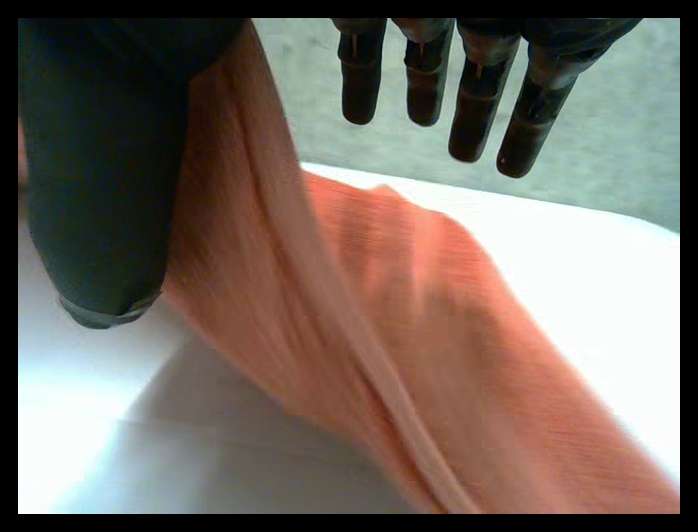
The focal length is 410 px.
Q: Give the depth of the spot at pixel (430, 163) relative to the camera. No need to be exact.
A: about 608 mm
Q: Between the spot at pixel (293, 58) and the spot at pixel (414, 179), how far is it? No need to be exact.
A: about 246 mm
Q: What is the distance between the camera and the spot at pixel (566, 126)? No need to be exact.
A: about 571 mm
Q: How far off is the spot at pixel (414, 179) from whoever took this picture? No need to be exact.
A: about 616 mm
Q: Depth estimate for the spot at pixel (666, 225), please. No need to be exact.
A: about 605 mm
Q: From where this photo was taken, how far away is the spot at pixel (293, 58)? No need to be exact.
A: about 575 mm
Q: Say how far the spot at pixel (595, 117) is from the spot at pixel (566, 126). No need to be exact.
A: about 40 mm
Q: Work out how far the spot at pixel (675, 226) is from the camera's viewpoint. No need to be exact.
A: about 605 mm
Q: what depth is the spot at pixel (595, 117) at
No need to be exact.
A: about 564 mm
